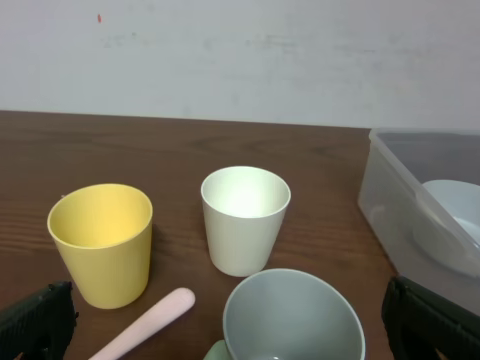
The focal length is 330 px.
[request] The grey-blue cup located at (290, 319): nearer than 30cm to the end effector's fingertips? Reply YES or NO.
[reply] YES.
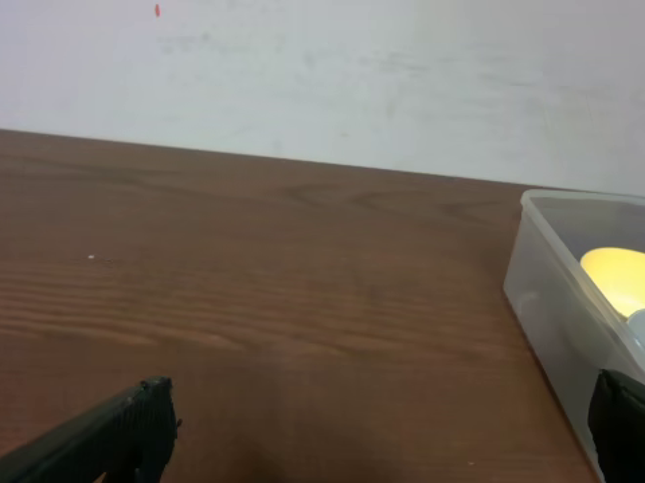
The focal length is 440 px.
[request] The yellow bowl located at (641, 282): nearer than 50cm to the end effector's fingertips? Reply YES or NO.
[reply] YES.
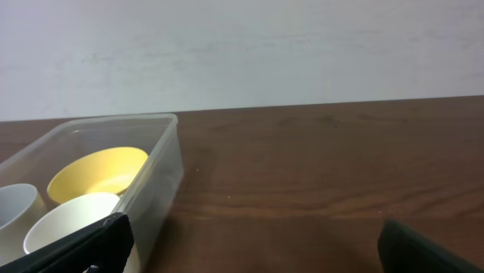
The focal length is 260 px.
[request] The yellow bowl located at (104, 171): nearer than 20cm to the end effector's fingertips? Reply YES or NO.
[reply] NO.
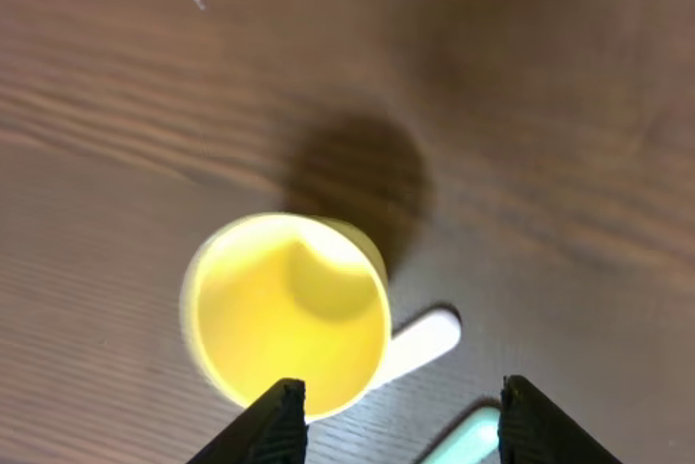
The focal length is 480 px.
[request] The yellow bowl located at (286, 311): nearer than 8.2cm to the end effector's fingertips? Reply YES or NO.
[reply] NO.
